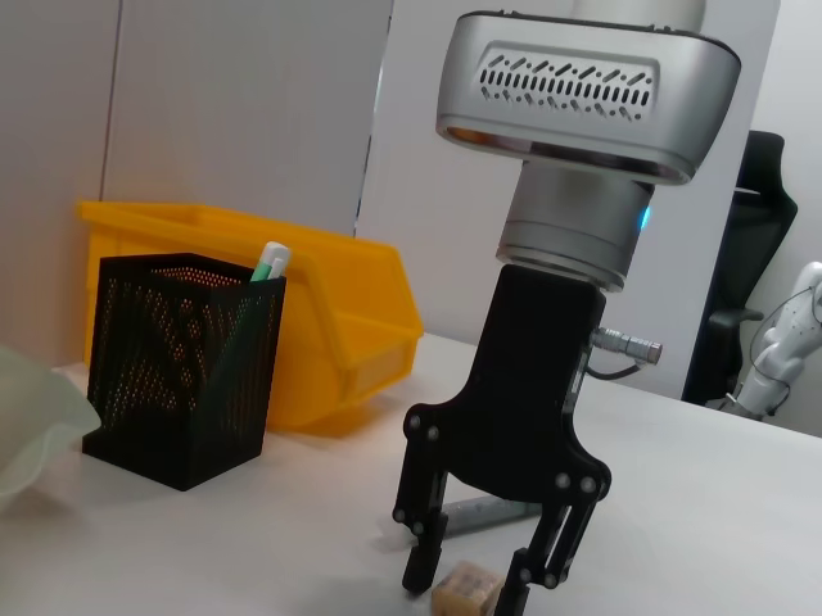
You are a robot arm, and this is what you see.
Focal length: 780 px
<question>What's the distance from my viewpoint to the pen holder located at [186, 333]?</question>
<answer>396 mm or so.</answer>
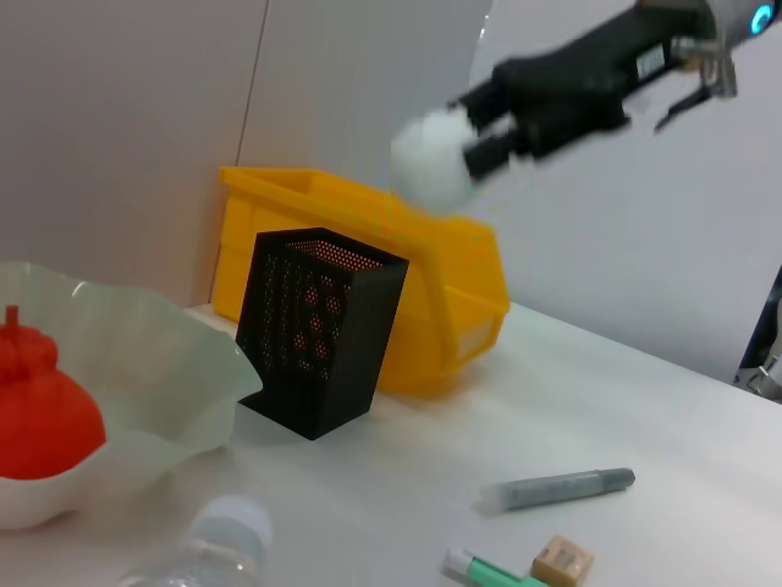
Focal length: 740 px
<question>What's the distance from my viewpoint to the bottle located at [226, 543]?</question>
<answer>274 mm or so.</answer>
